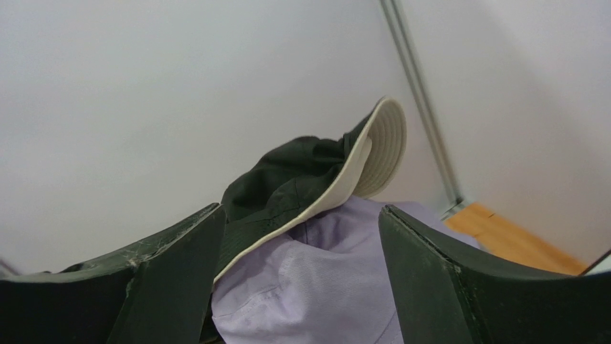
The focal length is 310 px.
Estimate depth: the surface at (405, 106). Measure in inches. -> 31.4
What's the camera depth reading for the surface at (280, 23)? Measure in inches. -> 25.6
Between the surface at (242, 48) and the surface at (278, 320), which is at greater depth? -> surface at (242, 48)
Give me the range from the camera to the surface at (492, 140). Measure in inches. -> 25.0
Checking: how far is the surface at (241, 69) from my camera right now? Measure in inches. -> 25.8
